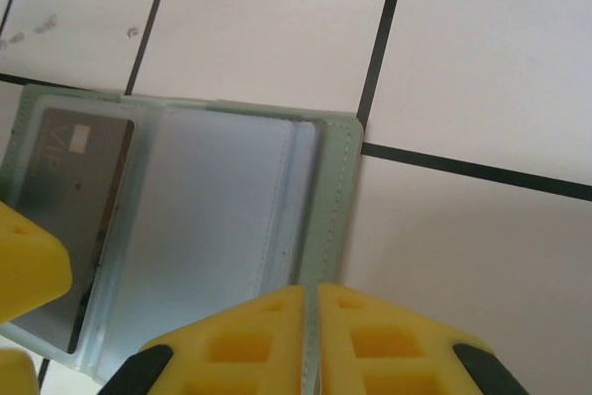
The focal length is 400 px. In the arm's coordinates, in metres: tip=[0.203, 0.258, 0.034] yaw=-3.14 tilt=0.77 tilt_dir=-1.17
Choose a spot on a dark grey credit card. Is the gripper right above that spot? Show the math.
Dark grey credit card: at (78, 205)
Where the gripper would land: (342, 294)
Error right in the picture ≈ -0.101 m
Error up in the picture ≈ 0.031 m
Picture right, in the arm's axes = (cos(yaw), sin(yaw)) = (cos(-3.14), sin(-3.14)) = (-1.000, -0.002)
Picture up, in the arm's axes = (-sin(yaw), cos(yaw)) = (0.002, -1.000)
Move = error right × picture right + error up × picture up = -0.101 × (-1.000, -0.002) + 0.031 × (0.002, -1.000) = (0.101, -0.031) m
Target = tip + move = (0.203, 0.258) + (0.101, -0.031) = (0.304, 0.227) m
Distance to move = √(0.101² + (-0.031)²) = 0.106 m
Lined up (within 0.02 m)? 0.106 ≥ 0.02, so no
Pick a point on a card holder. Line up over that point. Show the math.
Card holder: at (328, 205)
Where the gripper would land: (342, 294)
Error right in the picture ≈ -0.003 m
Error up in the picture ≈ 0.026 m
Picture right, in the arm's axes = (cos(yaw), sin(yaw)) = (cos(-3.14), sin(-3.14)) = (-1.000, -0.002)
Picture up, in the arm's axes = (-sin(yaw), cos(yaw)) = (0.002, -1.000)
Move = error right × picture right + error up × picture up = -0.003 × (-1.000, -0.002) + 0.026 × (0.002, -1.000) = (0.003, -0.026) m
Target = tip + move = (0.203, 0.258) + (0.003, -0.026) = (0.206, 0.232) m
Distance to move = √(0.003² + (-0.026)²) = 0.026 m
Already lined up (within 0.02 m)? 0.026 ≥ 0.02, so no
